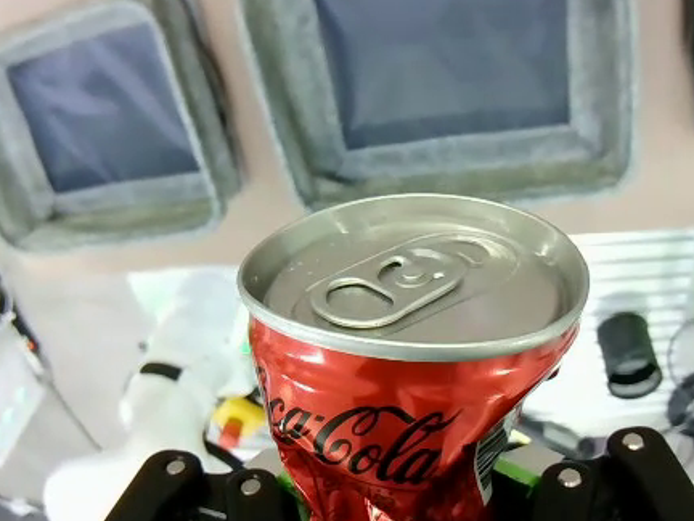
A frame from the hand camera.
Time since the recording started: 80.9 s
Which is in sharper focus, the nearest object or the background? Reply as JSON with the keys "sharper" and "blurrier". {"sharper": "nearest object", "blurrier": "background"}
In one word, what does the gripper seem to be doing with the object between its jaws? Holding
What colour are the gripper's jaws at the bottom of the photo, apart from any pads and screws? Mostly black
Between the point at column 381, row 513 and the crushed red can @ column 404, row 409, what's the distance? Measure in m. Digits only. 0.022
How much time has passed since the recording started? 80.9 seconds have passed since the recording started.
